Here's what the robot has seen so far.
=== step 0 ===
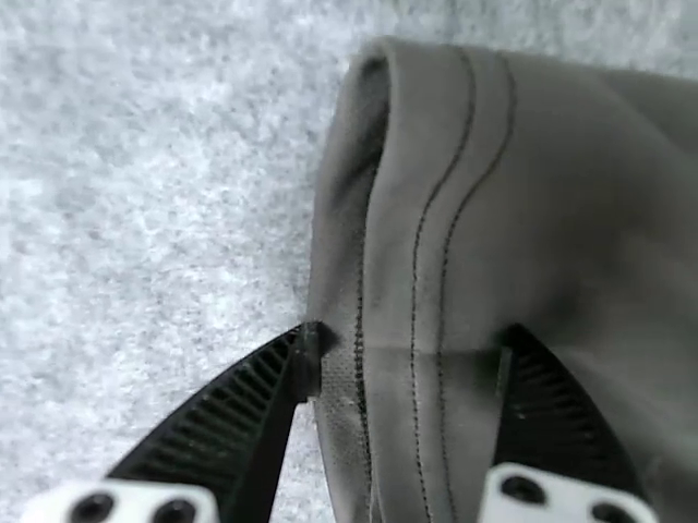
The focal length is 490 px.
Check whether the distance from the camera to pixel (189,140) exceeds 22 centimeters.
No
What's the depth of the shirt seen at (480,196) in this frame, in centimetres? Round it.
Along the camera's viewing axis, the shirt seen at (480,196) is 10 centimeters out.
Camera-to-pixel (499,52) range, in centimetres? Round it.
The z-distance from the camera to pixel (499,52) is 9 centimeters.
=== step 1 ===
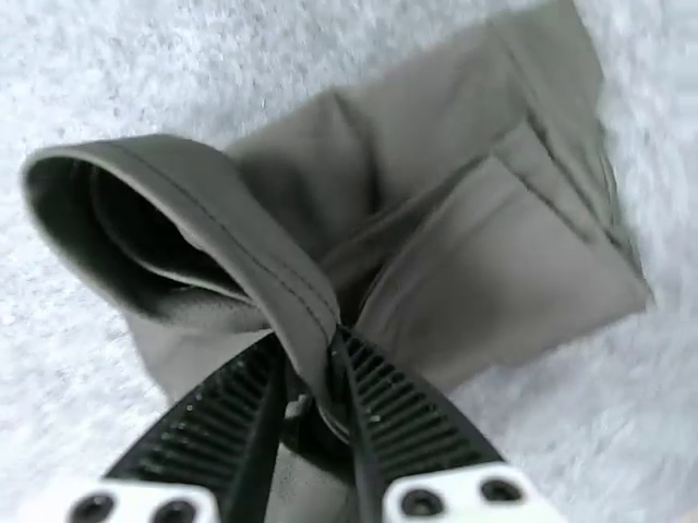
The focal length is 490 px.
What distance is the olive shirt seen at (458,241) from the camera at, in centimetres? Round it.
Judging by eye, the olive shirt seen at (458,241) is 19 centimeters from the camera.
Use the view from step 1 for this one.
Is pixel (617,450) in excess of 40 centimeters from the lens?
No
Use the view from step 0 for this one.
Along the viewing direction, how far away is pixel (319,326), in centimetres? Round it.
The z-distance from the camera to pixel (319,326) is 12 centimeters.
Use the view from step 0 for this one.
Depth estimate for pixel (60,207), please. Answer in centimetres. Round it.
Pixel (60,207) sits 11 centimeters from the camera.
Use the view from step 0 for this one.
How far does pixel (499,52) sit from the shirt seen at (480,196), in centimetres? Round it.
Going straight from the shirt seen at (480,196) to pixel (499,52) covers 3 centimeters.
